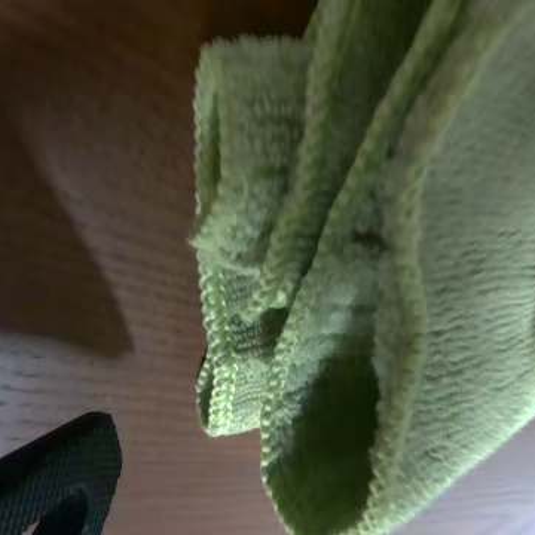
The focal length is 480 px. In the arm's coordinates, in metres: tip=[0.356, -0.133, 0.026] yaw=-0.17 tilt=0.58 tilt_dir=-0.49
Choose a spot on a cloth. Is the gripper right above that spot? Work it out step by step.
Cloth: pixel (517, 158)
Going straight down, the gripper lands at: (330, 439)
Offset right in the image ≈ 0.031 m
Offset up in the image ≈ 0.053 m
Image right, in the arm's axes = (cos(yaw), sin(yaw)) = (cos(-0.17), sin(-0.17)) = (0.986, -0.169)
Image up, in the arm's axes = (-sin(yaw), cos(yaw)) = (0.169, 0.986)
Move = offset right × image right + offset up × image up = 0.031 × (0.986, -0.169) + 0.053 × (0.169, 0.986) = (0.040, 0.047) m
New position = tip + move = (0.356, -0.133) + (0.040, 0.047) = (0.396, -0.086) m
Length of the move = √(0.040² + 0.047²) = 0.062 m
Lined up (within 0.02 m)? 0.062 ≥ 0.02, so no
